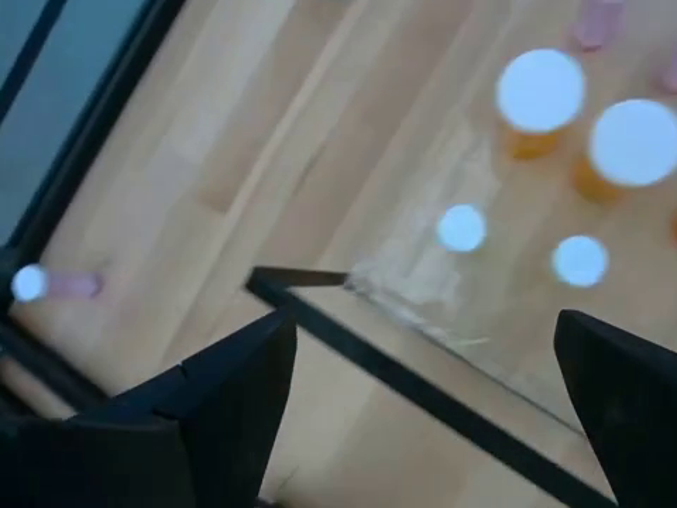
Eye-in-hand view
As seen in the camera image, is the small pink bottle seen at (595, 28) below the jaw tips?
no
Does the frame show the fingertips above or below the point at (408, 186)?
below
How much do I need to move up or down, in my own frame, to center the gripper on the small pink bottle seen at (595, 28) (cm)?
up: 9.5
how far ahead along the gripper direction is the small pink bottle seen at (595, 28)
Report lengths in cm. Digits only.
22.6
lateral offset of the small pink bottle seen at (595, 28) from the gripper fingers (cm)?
right: 12.6
